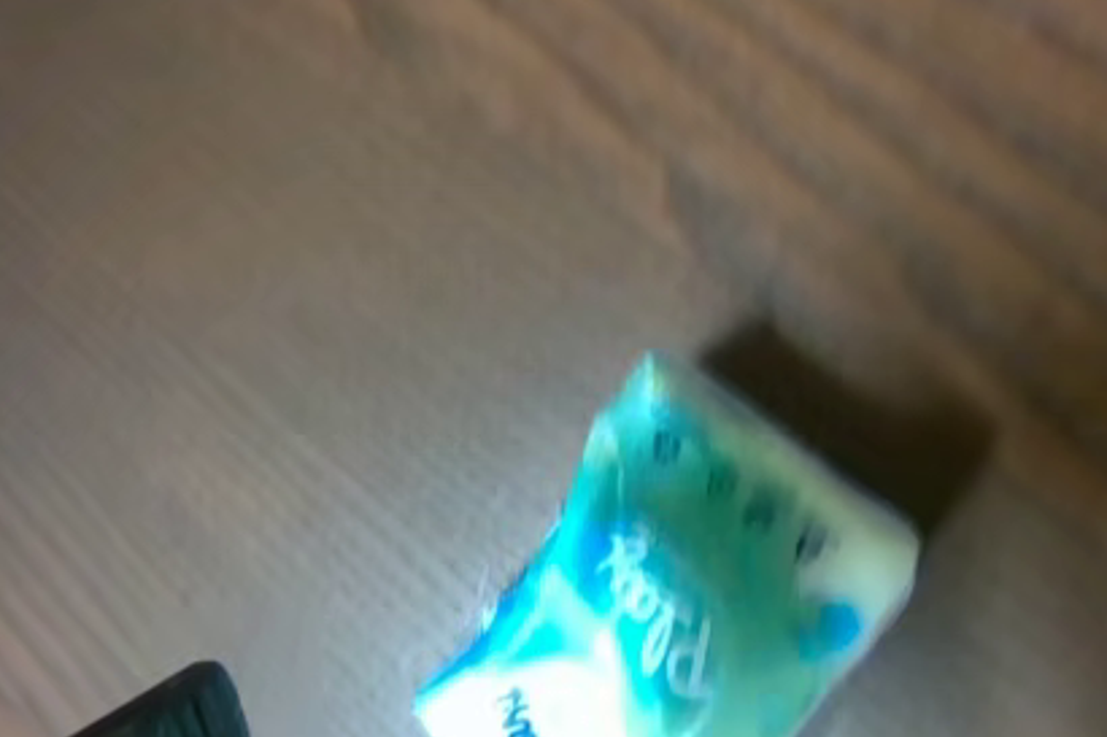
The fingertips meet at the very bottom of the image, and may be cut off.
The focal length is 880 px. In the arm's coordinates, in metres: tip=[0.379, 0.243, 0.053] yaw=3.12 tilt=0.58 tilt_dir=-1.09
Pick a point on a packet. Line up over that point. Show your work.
Packet: at (708, 592)
Where the gripper would land: (727, 661)
Gap right in the image ~ -0.003 m
Gap up in the image ~ 0.010 m
Image right, in the arm's axes = (cos(yaw), sin(yaw)) = (cos(3.12), sin(3.12)) = (-1.000, 0.022)
Image up, in the arm's axes = (-sin(yaw), cos(yaw)) = (-0.022, -1.000)
Move = gap right * image right + gap up * image up = -0.003 * (-1.000, 0.022) + 0.010 * (-0.022, -1.000) = (0.003, -0.010) m
Goal = tip + move = (0.379, 0.243) + (0.003, -0.010) = (0.382, 0.233) m
Distance to move = sqrt(0.003**2 + (-0.010)**2) = 0.010 m
Lined up before the move (within 0.02 m)? 0.010 < 0.02, so yes
